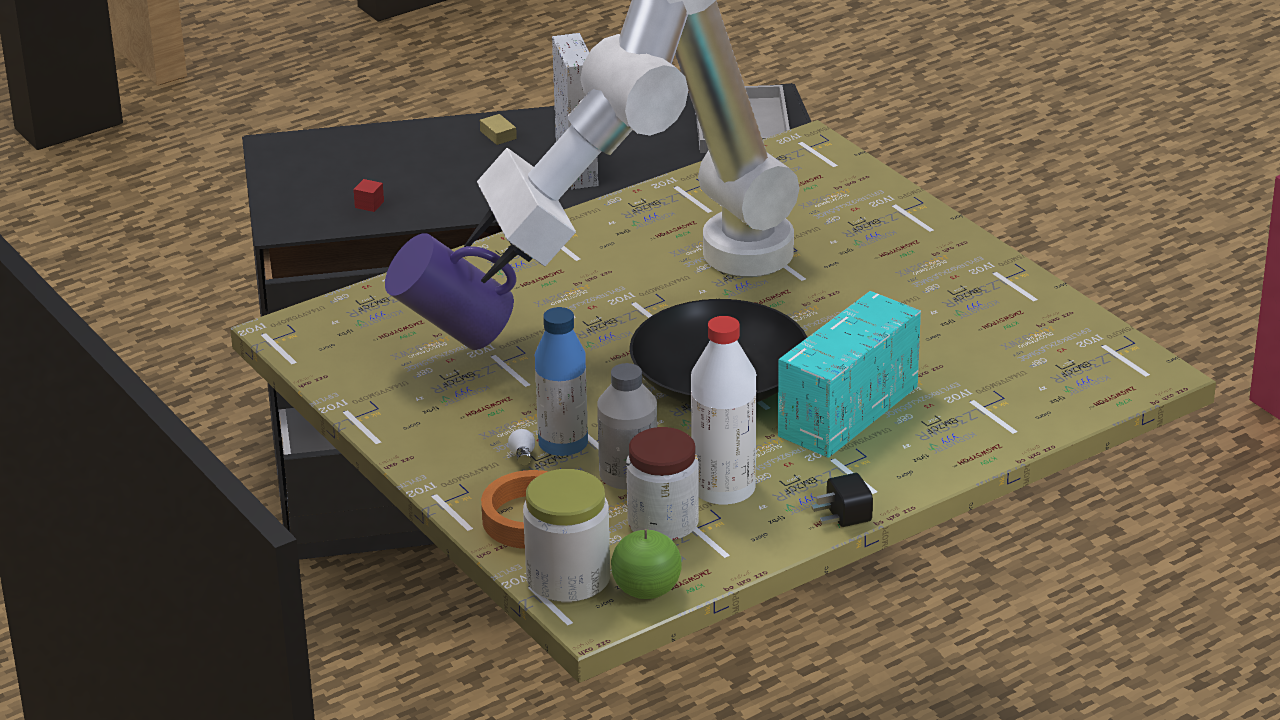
How far away from the viewer does the jar at pixel (566, 535) sit? Answer in a sentence. Answer: Along the camera's viewing axis, the jar at pixel (566, 535) is 2.74 m out.
Quick sanity check: the mug at pixel (451, 290) more than 2 m out from the camera? Reply YES or NO. Answer: YES
Judging from the image, how far is the mug at pixel (451, 290) from the charger at pixel (846, 501)? Answer in a sentence. Answer: The distance from the mug at pixel (451, 290) to the charger at pixel (846, 501) is 0.48 m.
What's the z-distance of the charger at pixel (846, 501) from the camera? Answer in a sentence. Answer: The camera's distance to the charger at pixel (846, 501) comes out to 2.86 m.
